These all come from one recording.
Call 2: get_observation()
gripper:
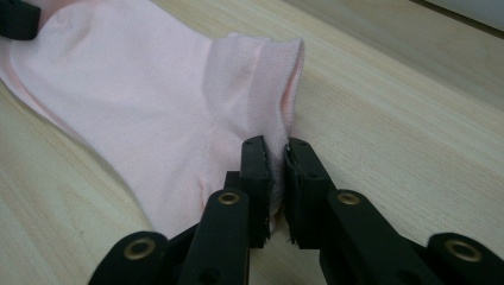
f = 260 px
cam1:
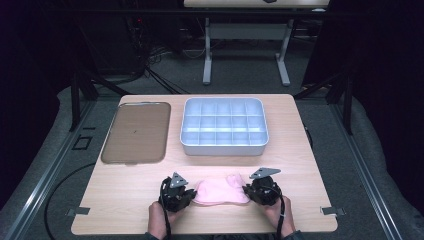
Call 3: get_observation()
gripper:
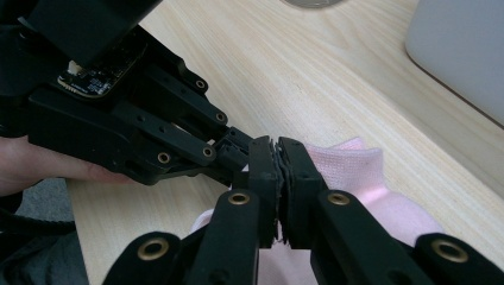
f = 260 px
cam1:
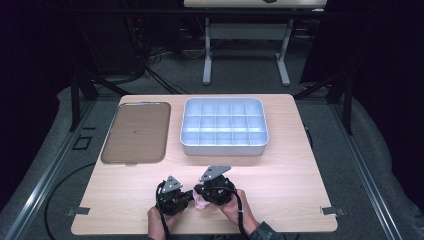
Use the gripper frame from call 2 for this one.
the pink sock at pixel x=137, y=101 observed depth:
4.7 in.
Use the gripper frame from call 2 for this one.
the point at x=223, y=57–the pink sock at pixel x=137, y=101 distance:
1.8 in.
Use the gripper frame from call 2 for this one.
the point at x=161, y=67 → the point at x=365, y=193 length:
4.4 in.
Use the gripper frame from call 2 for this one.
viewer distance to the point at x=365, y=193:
4.3 in.
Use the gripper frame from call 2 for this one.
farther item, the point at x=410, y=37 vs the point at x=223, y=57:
The point at x=410, y=37.
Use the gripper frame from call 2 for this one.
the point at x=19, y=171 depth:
5.0 in.
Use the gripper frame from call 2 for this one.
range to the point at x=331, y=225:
2.6 in.
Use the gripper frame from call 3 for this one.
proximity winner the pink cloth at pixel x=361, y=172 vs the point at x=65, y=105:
The point at x=65, y=105.
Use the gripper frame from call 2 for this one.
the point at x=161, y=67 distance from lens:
5.0 in.
